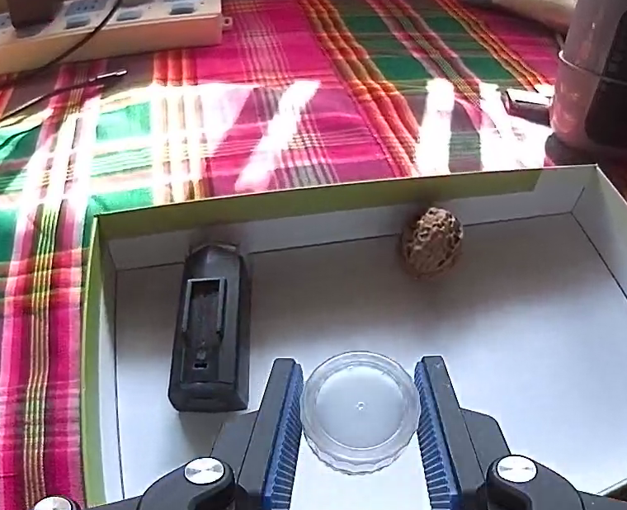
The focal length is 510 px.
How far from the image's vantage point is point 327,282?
215 millimetres

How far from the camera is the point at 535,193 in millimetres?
234

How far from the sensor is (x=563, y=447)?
6.70 inches

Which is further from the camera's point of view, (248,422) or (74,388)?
(74,388)

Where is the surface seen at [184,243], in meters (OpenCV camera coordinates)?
(-0.054, -0.005, 0.209)

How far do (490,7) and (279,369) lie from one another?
468 millimetres

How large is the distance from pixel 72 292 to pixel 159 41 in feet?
0.71

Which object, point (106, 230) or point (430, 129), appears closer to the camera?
point (106, 230)

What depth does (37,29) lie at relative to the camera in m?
0.32

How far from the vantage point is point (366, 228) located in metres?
0.23

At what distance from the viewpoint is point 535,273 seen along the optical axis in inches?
8.86

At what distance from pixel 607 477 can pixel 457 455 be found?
13.0 centimetres

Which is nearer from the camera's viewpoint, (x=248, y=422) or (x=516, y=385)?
(x=248, y=422)

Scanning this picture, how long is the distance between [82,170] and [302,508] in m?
0.20

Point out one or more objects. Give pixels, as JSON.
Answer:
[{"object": "clear round lid", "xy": [360, 411]}]

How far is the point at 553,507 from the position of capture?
65 mm

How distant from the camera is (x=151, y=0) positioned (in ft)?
1.15

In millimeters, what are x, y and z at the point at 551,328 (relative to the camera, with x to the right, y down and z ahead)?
(105, 33, 206)
